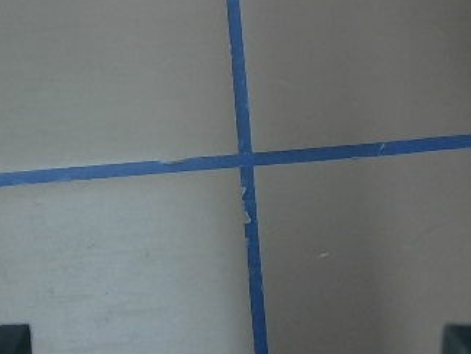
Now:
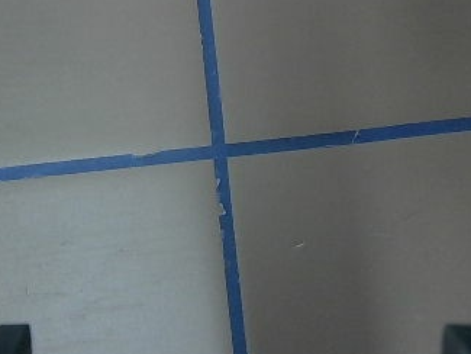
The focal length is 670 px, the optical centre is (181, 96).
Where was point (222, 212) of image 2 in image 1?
[247, 220]
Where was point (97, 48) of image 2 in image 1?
[128, 55]
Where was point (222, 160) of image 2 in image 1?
[248, 168]
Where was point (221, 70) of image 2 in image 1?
[249, 80]
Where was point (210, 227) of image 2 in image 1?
[235, 234]
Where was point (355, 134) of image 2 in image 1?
[381, 146]
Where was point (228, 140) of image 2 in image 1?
[255, 148]
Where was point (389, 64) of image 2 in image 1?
[416, 78]
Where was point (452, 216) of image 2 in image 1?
out of view
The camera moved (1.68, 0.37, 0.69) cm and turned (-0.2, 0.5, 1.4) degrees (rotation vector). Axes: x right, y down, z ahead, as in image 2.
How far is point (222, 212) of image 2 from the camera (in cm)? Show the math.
Match in image 1: (247, 220)
Lens distortion: small
Corrected for the turn = (247, 220) rotated by (0.2, -0.5, -1.4) degrees = (244, 216)
Shift in x = 244 - 222 = 22 px
Pixels from centre = 244 - 181 = 63 px
Depth = (focal length * move right - pixels from centre * move ahead) / shift = (670 * 1.68 - 63 * 0.69) / 22 = (1125.6 - 43.47) / 22 = 1082.13 / 22 = 49.2 cm
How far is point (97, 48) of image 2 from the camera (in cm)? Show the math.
Match in image 1: (128, 55)
Lens distortion: small
Corrected for the turn = (128, 55) rotated by (0.2, -0.5, -1.4) degrees = (121, 54)
Shift in x = 121 - 97 = 24 px
Pixels from centre = 121 - 181 = -60 px
Depth = (focal length * move right - pixels from centre * move ahead) / shift = (670 * 1.68 - (-60) * 0.69) / 24 = (1125.6 - (-41.4)) / 24 = 1167 / 24 = 48.6 cm
